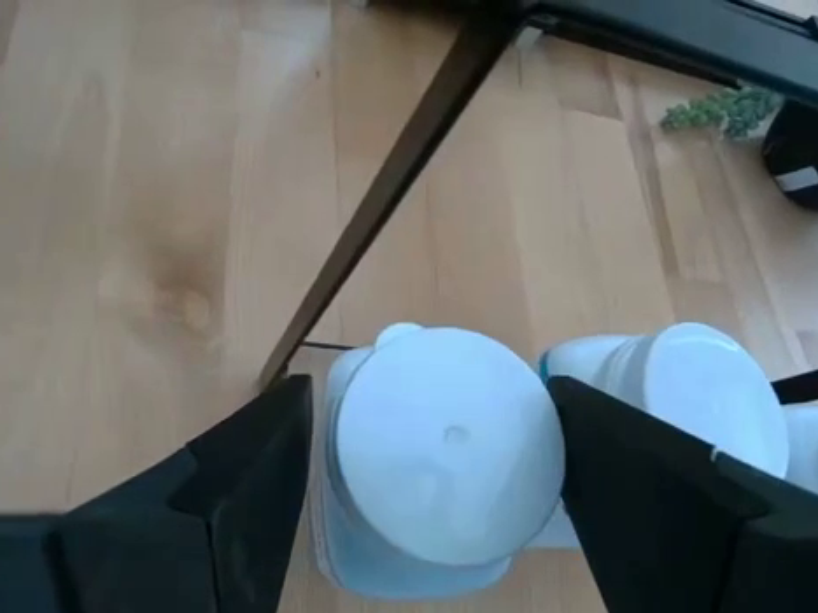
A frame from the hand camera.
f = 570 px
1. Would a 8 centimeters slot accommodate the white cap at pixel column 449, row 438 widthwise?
yes
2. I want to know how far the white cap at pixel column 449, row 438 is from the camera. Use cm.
approximately 9.4 centimeters
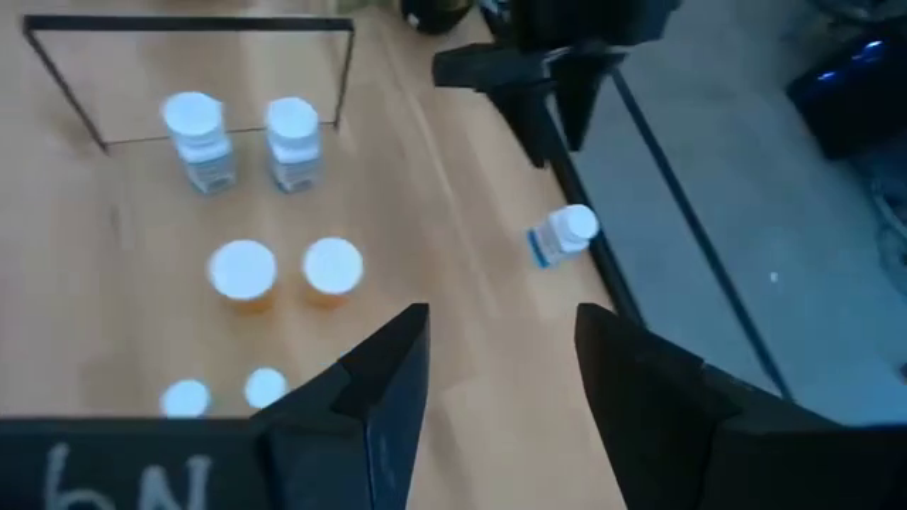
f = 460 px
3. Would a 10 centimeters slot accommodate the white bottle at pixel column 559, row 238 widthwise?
yes
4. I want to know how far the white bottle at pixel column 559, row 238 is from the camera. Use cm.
approximately 48.7 centimeters
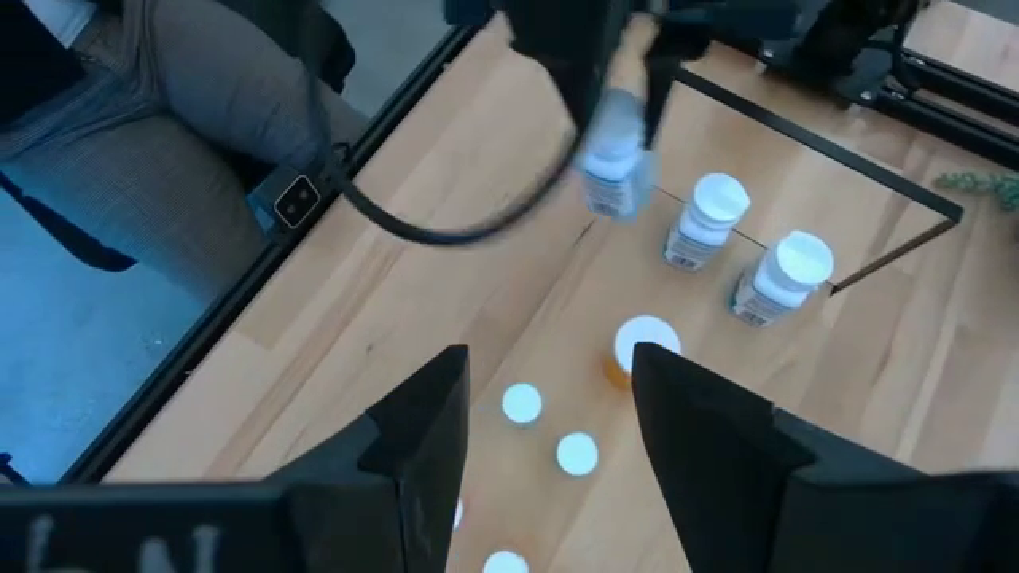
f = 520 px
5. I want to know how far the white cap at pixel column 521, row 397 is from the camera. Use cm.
approximately 34.6 centimeters
